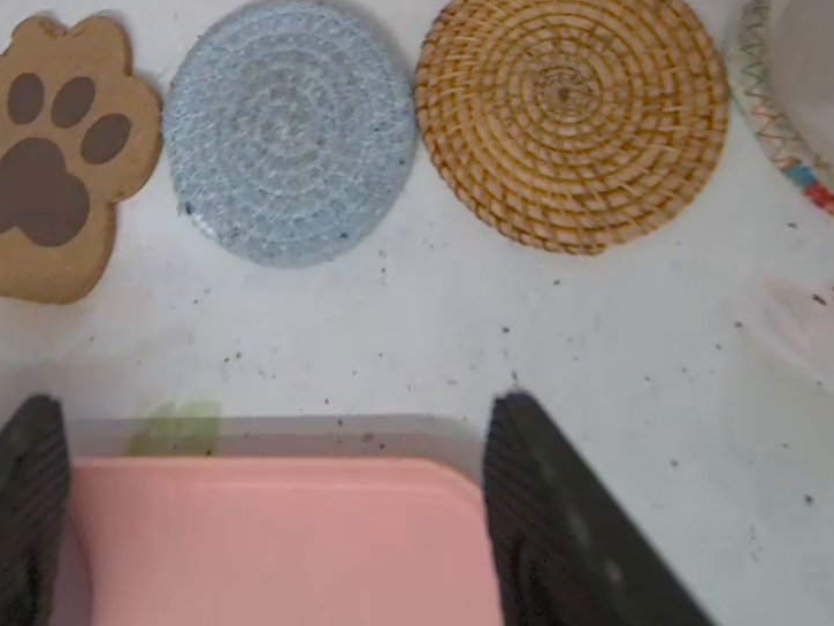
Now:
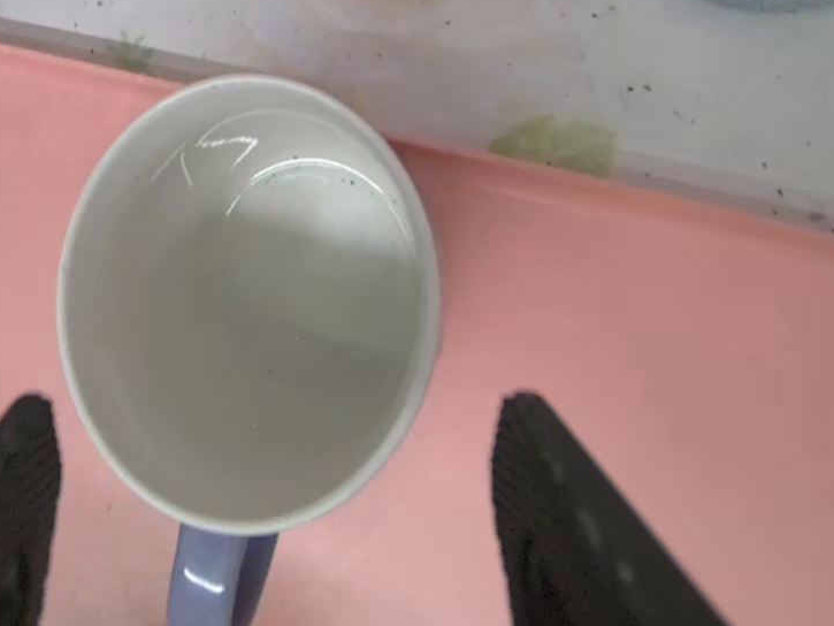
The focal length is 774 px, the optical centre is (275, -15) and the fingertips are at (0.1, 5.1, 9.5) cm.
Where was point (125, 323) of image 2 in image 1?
out of view
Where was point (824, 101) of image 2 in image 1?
[360, 332]
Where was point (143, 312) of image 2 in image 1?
out of view
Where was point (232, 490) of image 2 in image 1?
out of view
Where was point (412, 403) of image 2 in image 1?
out of view
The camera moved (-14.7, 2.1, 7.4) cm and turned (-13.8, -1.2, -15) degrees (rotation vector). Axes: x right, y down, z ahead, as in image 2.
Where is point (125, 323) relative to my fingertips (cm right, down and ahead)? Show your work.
Same point in image 1: out of view, so can't triangulate
Depth by eye ≈ 19.2 cm
Right of the camera ≈ -3.7 cm
Down from the camera ≈ 7.8 cm
Offset = (right, down, depth) - fingertips = (-3.7, 7.8, 19.2) - (0.1, 5.1, 9.5) = (-3.8, 2.7, 9.7) cm
If I closed now, would that point be between the fingertips? no
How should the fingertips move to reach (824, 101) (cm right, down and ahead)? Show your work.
Same point in image 1: (360, 332)
Lens distortion: small
Corrected for the turn = (360, 332) rotated by (13.8, 1.2, 15) degrees = (307, 140)
Parallax in x = 307 - 824 = -517 px
Pixels from centre = 307 - 275 = 32 px
Depth = (focal length × move right - pixels from centre × move ahead) / parallax = (774 × (-14.7) - 32 × 7.4) / (-517) = (-11377.8 - 236.8) / (-517) = -11614.6 / (-517) = 22.5 cm
Right of the camera ≈ 16.0 cm
Down from the camera ≈ 3.1 cm
Offset = (right, down, depth) - fingertips = (16.0, 3.1, 22.5) - (0.1, 5.1, 9.5) = (15.9, -2.0, 13.0) cm
If I closed now, would that point be between the fingertips? no
